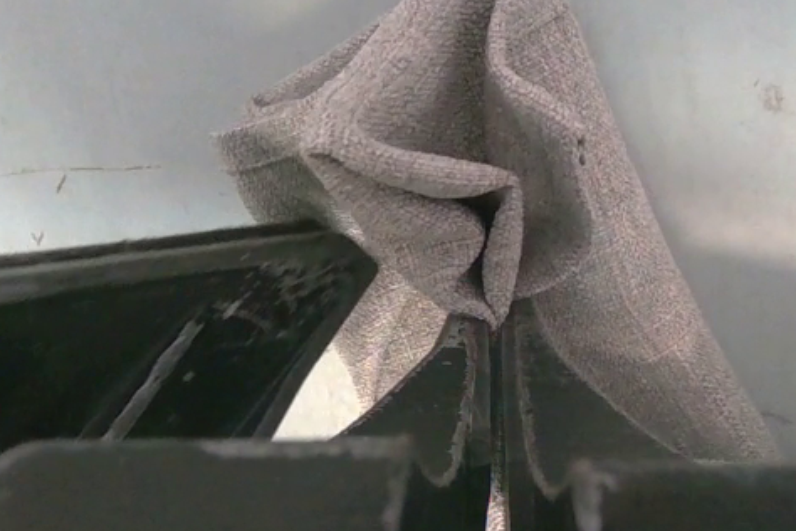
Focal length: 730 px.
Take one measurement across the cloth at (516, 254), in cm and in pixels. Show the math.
Real size ≈ 7.9 cm
Edges: (340, 347), (642, 189)
Size in pixels = √((642 − 340)² + (347 − 189)²) = 341 px
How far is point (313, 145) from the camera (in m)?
0.14
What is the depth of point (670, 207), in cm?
16.4
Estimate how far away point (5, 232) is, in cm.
19.9
